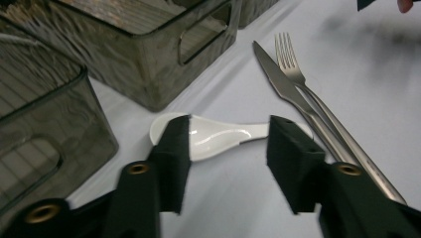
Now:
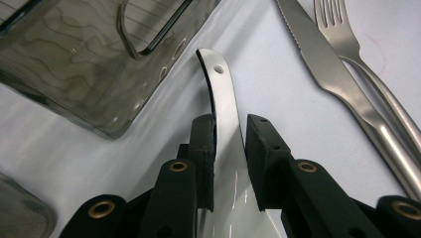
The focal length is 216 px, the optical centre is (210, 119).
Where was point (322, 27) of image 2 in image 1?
[282, 68]
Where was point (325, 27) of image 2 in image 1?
[284, 68]
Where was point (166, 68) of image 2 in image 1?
[190, 80]
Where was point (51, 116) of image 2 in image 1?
[120, 99]
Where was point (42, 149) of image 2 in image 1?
[113, 114]
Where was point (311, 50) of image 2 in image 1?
[275, 78]
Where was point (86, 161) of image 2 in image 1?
[139, 122]
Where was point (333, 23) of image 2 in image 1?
[289, 66]
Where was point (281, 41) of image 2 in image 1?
[258, 74]
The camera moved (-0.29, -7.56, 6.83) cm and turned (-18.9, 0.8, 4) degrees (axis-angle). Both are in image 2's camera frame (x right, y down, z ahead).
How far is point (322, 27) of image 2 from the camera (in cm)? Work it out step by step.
Match in image 1: (282, 68)
Lens distortion: small
Corrected for the turn = (282, 68) rotated by (18.9, -0.8, -4) degrees = (282, -22)
Disparity in y = -22 - 27 = -49 px
Pixels from centre = -22 - 119 = -141 px
Depth = (focal length * move down - pixels from centre * move ahead) / disparity = (216 * (-7.56) - (-141) * 6.83) / (-49) = (-1632.96 - (-963.03)) / (-49) = -669.93 / (-49) = 13.7 cm
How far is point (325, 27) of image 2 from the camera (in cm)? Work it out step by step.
Match in image 1: (284, 68)
Lens distortion: small
Corrected for the turn = (284, 68) rotated by (18.9, -0.8, -4) degrees = (285, -23)
Disparity in y = -23 - 27 = -50 px
Pixels from centre = -23 - 119 = -142 px
Depth = (focal length * move down - pixels from centre * move ahead) / disparity = (216 * (-7.56) - (-142) * 6.83) / (-50) = (-1632.96 - (-969.86)) / (-50) = -663.1 / (-50) = 13.3 cm
